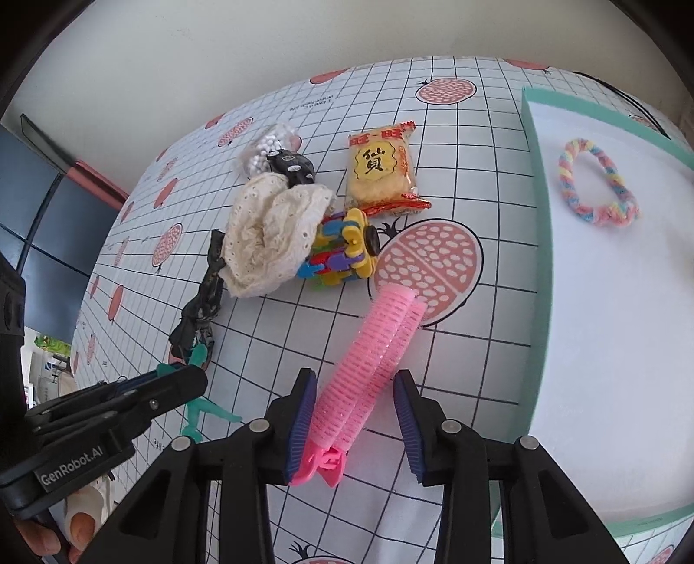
How far does the camera sit from the teal-rimmed tray seen at [543, 217] in cm?
11.3
The snack packet seen at [382, 169] is it farther from camera than the surface at [378, 529]? Write 1 for yes and 0 for no.
1
Distance from the colourful plastic toy seen at [343, 251] to the teal-rimmed tray seen at [543, 217] in cm?
11.3
How far into the scene is the pink hair roller seen at [369, 347], counting from the camera in cm?
11.7
what depth is the colourful plastic toy seen at [343, 251] at
(in cm)
13.2
